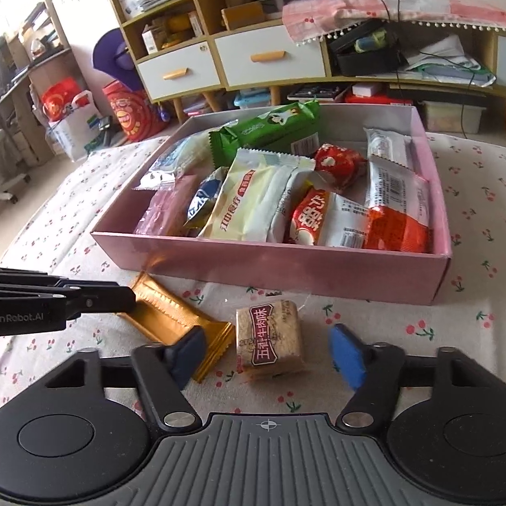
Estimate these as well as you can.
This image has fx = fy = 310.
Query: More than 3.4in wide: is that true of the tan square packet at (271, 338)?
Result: no
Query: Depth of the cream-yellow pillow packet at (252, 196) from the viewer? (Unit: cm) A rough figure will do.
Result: Maybe 20cm.
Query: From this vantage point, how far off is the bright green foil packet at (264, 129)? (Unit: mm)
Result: 248mm, roughly.
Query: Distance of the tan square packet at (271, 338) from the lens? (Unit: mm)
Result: About 155mm from the camera.
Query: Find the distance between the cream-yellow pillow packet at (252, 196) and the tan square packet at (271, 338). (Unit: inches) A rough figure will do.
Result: I'd say 4in.
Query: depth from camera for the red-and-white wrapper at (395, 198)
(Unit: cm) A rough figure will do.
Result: 17cm or so.
